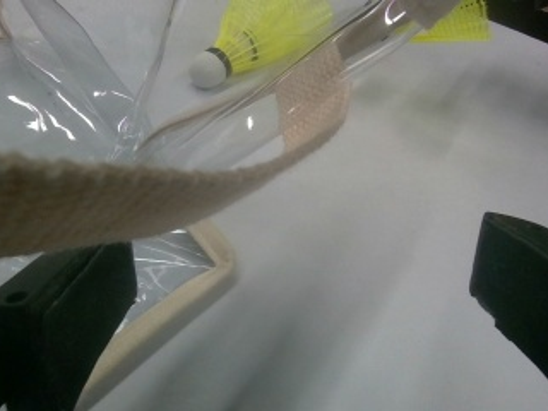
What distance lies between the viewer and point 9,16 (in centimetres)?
27.7

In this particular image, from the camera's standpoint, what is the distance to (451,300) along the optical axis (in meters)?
0.185

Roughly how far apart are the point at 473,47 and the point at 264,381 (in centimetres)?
43.6

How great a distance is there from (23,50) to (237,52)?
0.148 metres

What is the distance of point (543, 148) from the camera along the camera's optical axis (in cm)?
30.3

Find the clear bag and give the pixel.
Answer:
[72, 110]

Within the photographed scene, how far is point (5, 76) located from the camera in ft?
0.752

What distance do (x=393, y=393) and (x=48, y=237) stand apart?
0.483ft

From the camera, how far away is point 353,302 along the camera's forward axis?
0.567 feet

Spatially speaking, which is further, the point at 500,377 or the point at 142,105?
the point at 142,105

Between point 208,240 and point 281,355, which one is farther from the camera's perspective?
point 208,240

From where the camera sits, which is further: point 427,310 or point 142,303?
point 427,310

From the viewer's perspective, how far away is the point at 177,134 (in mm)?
152

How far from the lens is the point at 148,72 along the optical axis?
0.264m

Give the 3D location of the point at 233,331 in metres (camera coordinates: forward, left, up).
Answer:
(0.152, 0.017, -0.052)

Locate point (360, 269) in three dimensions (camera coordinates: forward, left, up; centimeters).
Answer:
(18.6, -4.3, -3.2)

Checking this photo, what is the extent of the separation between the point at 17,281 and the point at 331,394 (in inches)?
4.75

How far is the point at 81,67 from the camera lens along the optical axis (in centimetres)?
25.2
